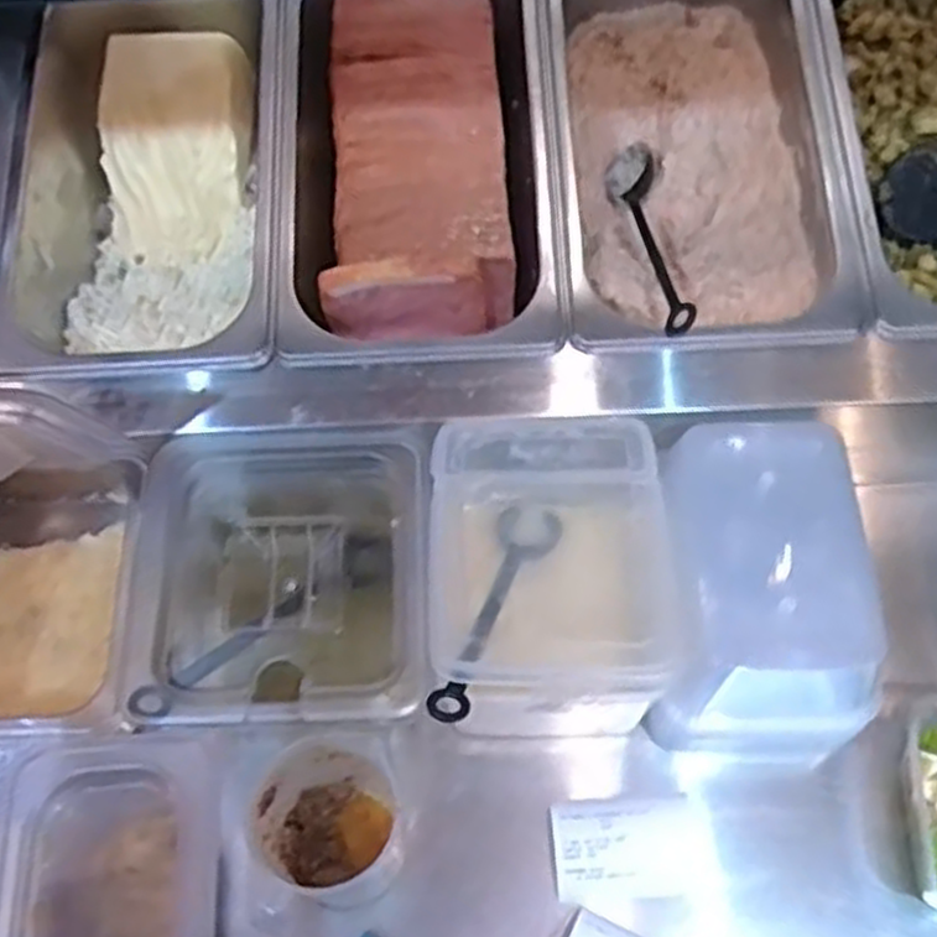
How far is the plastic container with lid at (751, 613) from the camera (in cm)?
54.0
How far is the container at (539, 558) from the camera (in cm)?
55.3
